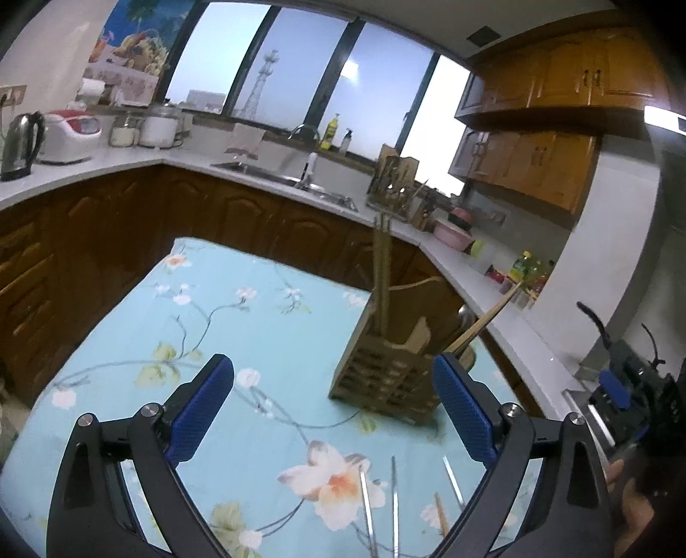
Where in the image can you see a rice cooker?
(70, 135)

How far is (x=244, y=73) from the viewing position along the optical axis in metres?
1.430

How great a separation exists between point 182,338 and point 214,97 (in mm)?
1992

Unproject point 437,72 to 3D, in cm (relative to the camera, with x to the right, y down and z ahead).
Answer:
(82.5, -161.3, 143.5)

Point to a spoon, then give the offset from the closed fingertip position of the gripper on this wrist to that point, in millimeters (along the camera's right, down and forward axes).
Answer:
[464, 316], offset (183, 12, 194)

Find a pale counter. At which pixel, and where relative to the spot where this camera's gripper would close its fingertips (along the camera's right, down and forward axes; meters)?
(514, 326), offset (0.601, 0.109, 0.573)

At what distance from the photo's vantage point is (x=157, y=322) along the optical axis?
0.310 meters

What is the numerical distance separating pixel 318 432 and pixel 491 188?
1637mm

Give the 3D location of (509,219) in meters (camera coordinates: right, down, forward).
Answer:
(1.113, -0.387, 1.335)

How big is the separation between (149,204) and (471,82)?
2.234 metres

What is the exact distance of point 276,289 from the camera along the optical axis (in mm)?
505

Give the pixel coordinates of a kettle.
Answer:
(19, 146)

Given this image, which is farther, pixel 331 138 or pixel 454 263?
pixel 331 138

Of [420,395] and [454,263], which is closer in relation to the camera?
[420,395]

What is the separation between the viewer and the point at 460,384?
3.35 inches

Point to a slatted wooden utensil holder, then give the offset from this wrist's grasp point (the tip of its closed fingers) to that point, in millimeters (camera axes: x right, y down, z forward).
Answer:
[386, 378], offset (67, 80, 166)

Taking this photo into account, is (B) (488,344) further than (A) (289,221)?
No

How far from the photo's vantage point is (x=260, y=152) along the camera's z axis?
157.0 centimetres

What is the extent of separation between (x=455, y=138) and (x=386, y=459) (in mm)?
2124

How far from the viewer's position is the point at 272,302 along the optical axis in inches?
18.22

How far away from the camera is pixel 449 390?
0.091 meters

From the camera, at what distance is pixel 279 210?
1.218 metres
